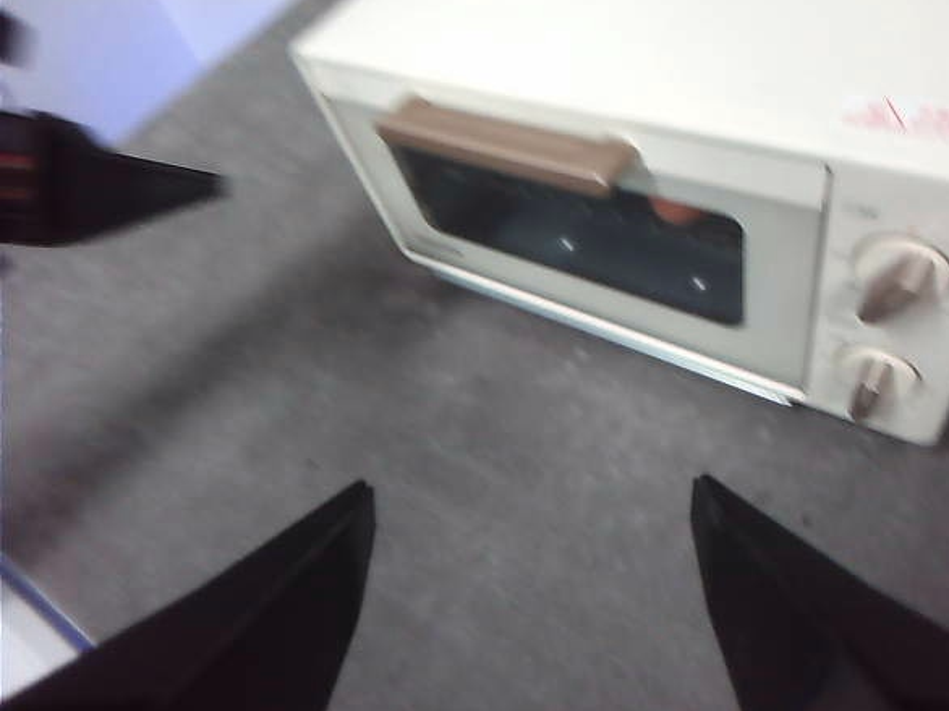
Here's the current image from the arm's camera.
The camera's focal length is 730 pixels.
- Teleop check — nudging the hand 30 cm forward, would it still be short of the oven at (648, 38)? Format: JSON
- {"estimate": false}
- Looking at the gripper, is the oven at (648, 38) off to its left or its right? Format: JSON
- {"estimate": "right"}
